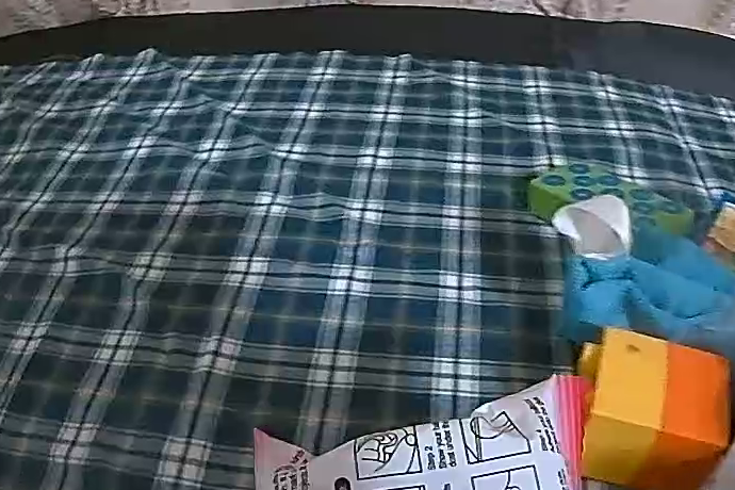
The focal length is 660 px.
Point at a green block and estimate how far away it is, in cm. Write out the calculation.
Location: (562, 184)
Opposite edges: (527, 186), (681, 203)
Apparent size = √((681 - 527)² + (203 - 186)²) = 155 px
True size ≈ 6.1 cm
Distance from the camera = focal length × true size / apparent size = 660 × 6.1 / 155 = 26.0 cm
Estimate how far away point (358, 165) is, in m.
0.277
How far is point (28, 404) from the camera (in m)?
0.188
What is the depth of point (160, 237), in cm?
24.3
